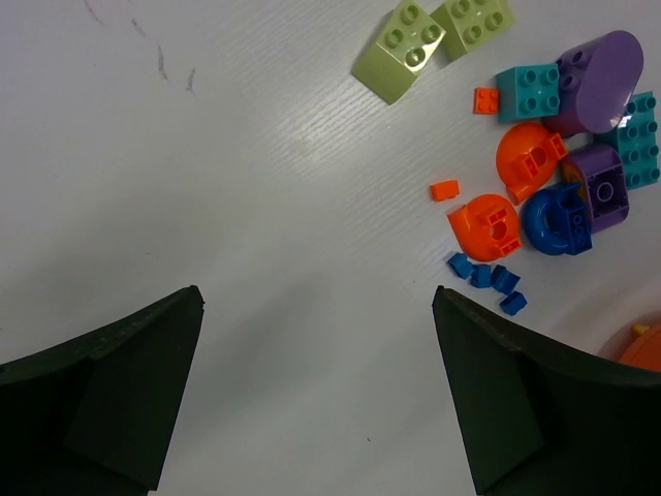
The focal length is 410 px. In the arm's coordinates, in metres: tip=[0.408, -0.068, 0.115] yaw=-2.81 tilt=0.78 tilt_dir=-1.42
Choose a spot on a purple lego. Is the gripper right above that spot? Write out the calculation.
Purple lego: pixel (602, 69)
Spot straight below the gripper: (293, 259)
Gap right in the picture ≈ 0.190 m
Gap up in the picture ≈ 0.115 m
Picture right, in the arm's axes = (cos(yaw), sin(yaw)) = (cos(-2.81), sin(-2.81)) = (-0.946, -0.326)
Picture up, in the arm's axes = (-sin(yaw), cos(yaw)) = (0.326, -0.946)
Move = gap right × picture right + gap up × picture up = 0.190 × (-0.946, -0.326) + 0.115 × (0.326, -0.946) = (-0.142, -0.171) m
Goal = tip + move = (0.408, -0.068) + (-0.142, -0.171) = (0.266, -0.239) m
Distance to move = √((-0.142)² + (-0.171)²) = 0.222 m
Lined up (within 0.02 m)? 0.222 ≥ 0.02, so no
